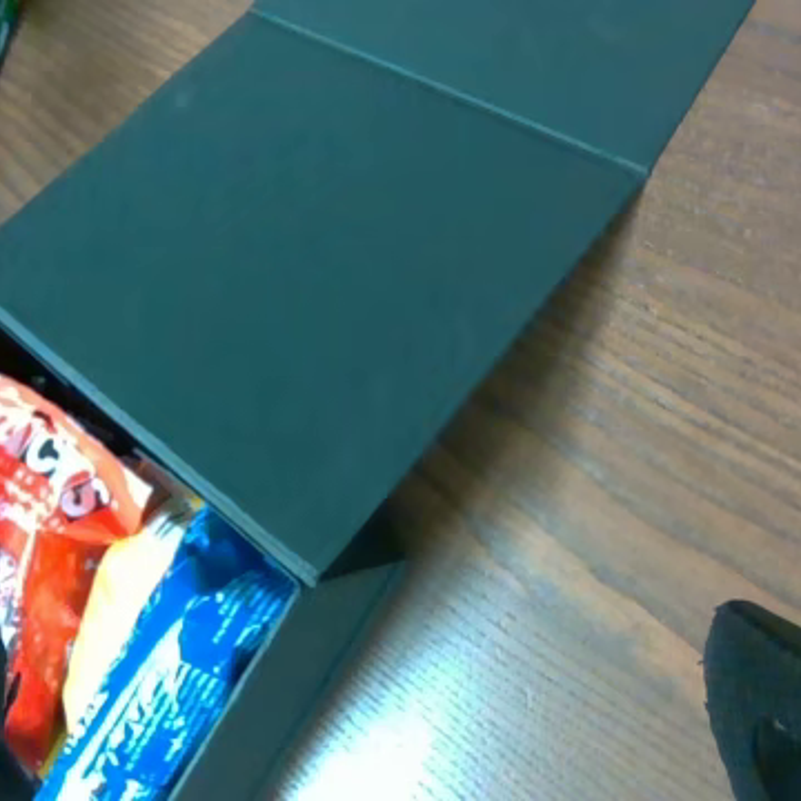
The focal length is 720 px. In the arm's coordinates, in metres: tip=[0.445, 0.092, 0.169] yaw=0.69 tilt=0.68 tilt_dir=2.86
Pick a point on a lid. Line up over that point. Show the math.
Lid: at (290, 259)
Where the gripper would land: (556, 550)
Gap right in the image ≈ -0.085 m
Gap up in the image ≈ 0.104 m
Image right, in the arm's axes = (cos(yaw), sin(yaw)) = (cos(0.69), sin(0.69)) = (0.771, 0.637)
Image up, in the arm's axes = (-sin(yaw), cos(yaw)) = (-0.637, 0.771)
Move = gap right × image right + gap up × image up = -0.085 × (0.771, 0.637) + 0.104 × (-0.637, 0.771) = (-0.132, 0.026) m
Goal = tip + move = (0.445, 0.092) + (-0.132, 0.026) = (0.313, 0.118) m
Distance to move = √((-0.132)² + 0.026²) = 0.135 m
Lined up already (within 0.02 m)? 0.135 ≥ 0.02, so no
